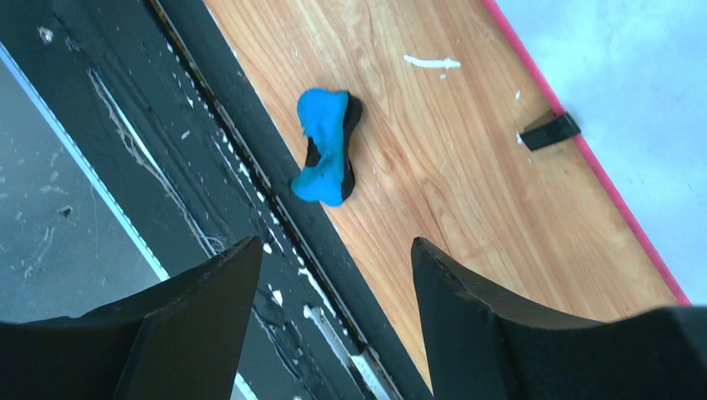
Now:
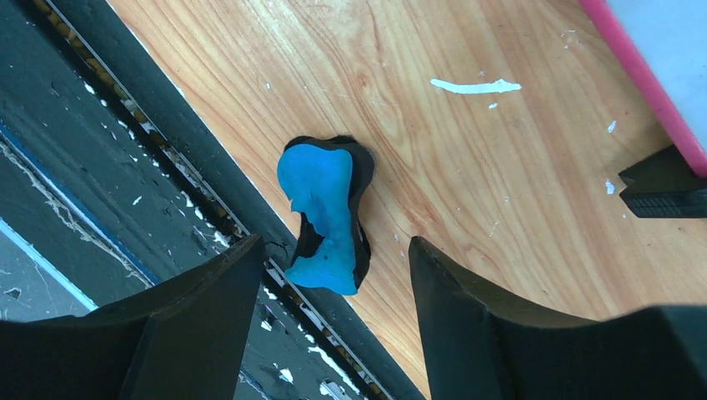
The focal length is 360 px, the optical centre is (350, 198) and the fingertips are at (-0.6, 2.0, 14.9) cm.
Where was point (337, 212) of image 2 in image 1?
[334, 137]
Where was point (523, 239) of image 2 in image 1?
[463, 176]
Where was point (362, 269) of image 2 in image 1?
[347, 185]
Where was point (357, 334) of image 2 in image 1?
[338, 258]
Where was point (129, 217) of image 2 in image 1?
[175, 149]
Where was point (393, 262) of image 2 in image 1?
[370, 190]
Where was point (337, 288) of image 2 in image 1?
[328, 200]
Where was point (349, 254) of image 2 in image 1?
[340, 170]
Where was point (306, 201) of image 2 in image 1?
[314, 129]
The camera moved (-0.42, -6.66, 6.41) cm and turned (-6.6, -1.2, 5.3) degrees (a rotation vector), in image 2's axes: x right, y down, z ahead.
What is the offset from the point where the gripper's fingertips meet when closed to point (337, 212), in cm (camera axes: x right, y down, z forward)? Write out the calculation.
Match in image 1: (334, 137)
Lens distortion: small
With the camera's turn undone = (334, 137) rotated by (6.6, 1.2, -5.3) degrees = (334, 95)
Parallax in y = 95 - 212 = -117 px
Pixels from centre = 95 - 198 = -103 px
Depth = (focal length * move down - pixels from centre * move ahead) / parallax = (360 * (-6.66) - (-103) * 6.41) / (-117) = (-2397.6 - (-660.23)) / (-117) = -1737.37 / (-117) = 14.8 cm
Right of the camera = (x - centre x) * depth / focal length = (337 - 350) * 14.8 / 360 = -0.5 cm
Down from the camera = (y - centre y) * depth / focal length = (212 - 198) * 14.8 / 360 = 0.6 cm
Offset = (right, down, depth) - fingertips = (-0.5, 0.6, 14.8) - (-0.6, 2.0, 14.9) = (0.1, -1.4, -0.1) cm
Between the fingers? maybe
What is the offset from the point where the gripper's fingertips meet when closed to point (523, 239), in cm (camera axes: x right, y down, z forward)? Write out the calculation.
Match in image 1: (463, 176)
Lens distortion: small
With the camera's turn undone = (463, 176) rotated by (6.6, 1.2, -5.3) degrees = (469, 123)
Parallax in y = 123 - 239 = -116 px
Pixels from centre = 123 - 198 = -75 px
Depth = (focal length * move down - pixels from centre * move ahead) / parallax = (360 * (-6.66) - (-75) * 6.41) / (-116) = (-2397.6 - (-480.75)) / (-116) = -1916.85 / (-116) = 16.5 cm
Right of the camera = (x - centre x) * depth / focal length = (523 - 350) * 16.5 / 360 = 7.9 cm
Down from the camera = (y - centre y) * depth / focal length = (239 - 198) * 16.5 / 360 = 1.9 cm
Offset = (right, down, depth) - fingertips = (7.9, 1.9, 16.5) - (-0.6, 2.0, 14.9) = (8.5, -0.1, 1.6) cm
Between the fingers? no
